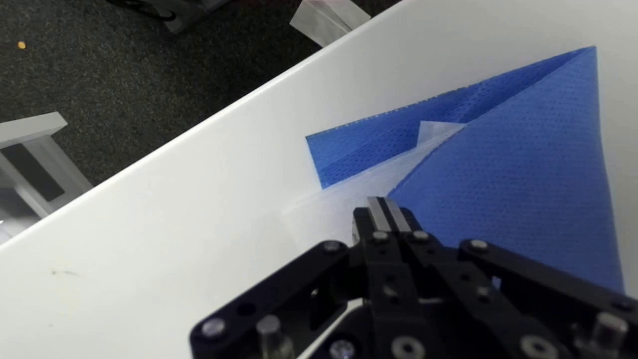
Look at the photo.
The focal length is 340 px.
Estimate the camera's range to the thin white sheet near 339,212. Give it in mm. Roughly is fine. 241
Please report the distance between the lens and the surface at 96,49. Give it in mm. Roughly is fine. 1071
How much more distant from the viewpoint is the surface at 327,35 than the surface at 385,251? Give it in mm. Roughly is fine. 937
